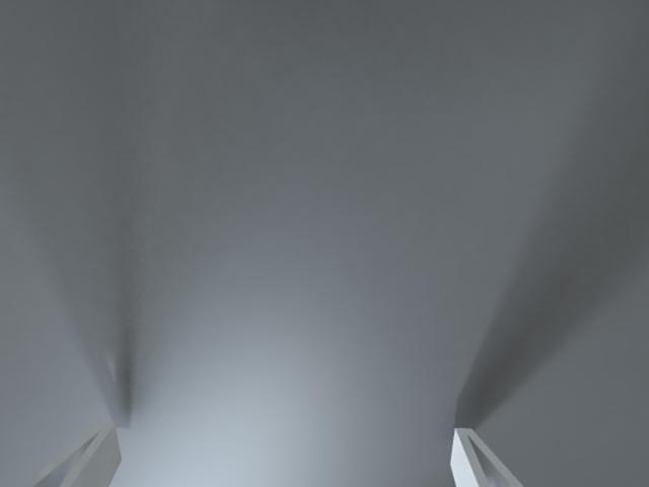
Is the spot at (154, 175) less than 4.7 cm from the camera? Nope.
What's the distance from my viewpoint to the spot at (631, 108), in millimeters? About 86 mm.
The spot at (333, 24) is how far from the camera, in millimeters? About 83 mm.
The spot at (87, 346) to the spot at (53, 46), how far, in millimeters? About 64 mm.
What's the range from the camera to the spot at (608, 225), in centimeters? About 9.4 cm.
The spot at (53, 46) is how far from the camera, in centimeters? About 8.5 cm.
